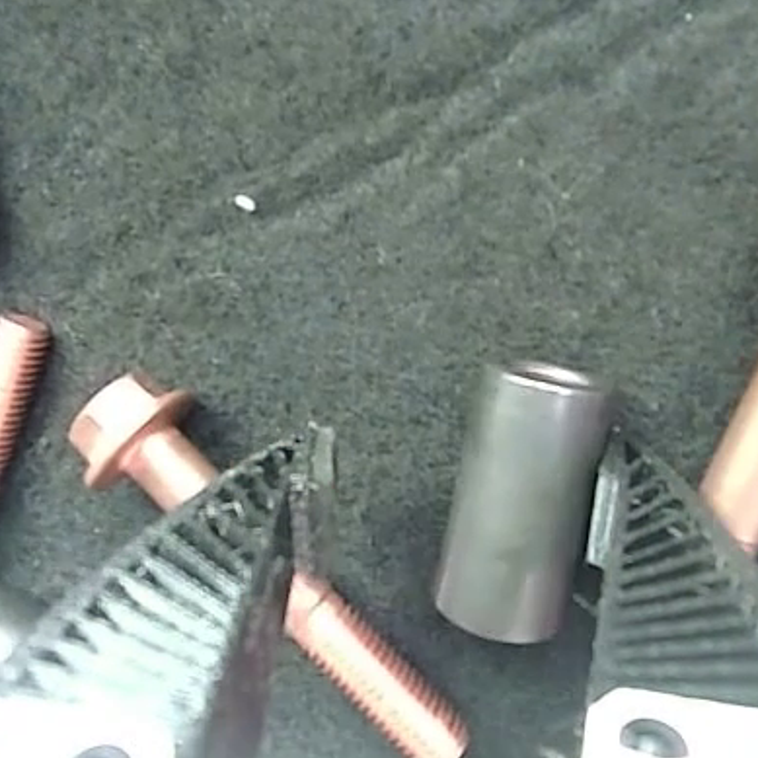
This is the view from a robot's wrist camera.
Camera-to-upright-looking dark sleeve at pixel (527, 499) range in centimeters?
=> 11.8 centimeters or so.
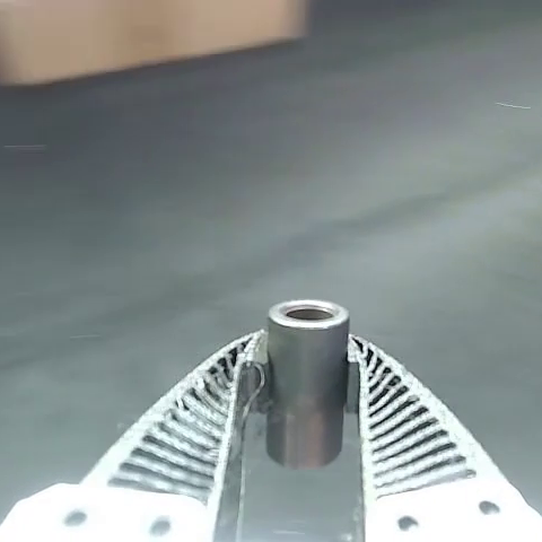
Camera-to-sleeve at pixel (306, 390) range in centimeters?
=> 11.6 centimeters or so.
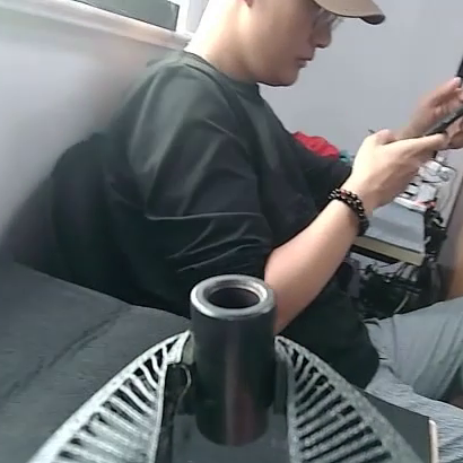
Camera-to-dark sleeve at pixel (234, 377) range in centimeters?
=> 11.9 centimeters or so.
